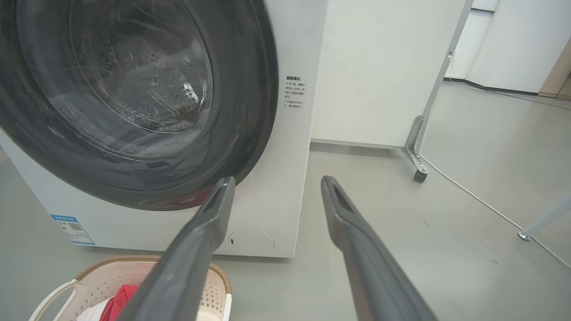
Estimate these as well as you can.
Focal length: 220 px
Distance from camera: which is greater, point column 219, row 35 or the door located at column 111, row 89? Reply in plain English.
Answer:
Between point column 219, row 35 and the door located at column 111, row 89, the more distant from the lens is the door located at column 111, row 89.
Calculate the distance from point column 359, row 110 to point column 171, row 37. I need it in inches. Reply in plain English.
Answer:
The segment joining point column 359, row 110 and point column 171, row 37 has a length of 32.9 inches.
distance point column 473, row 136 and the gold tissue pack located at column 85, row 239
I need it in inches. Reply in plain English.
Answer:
This image doesn't seem to have a gold tissue pack in it.
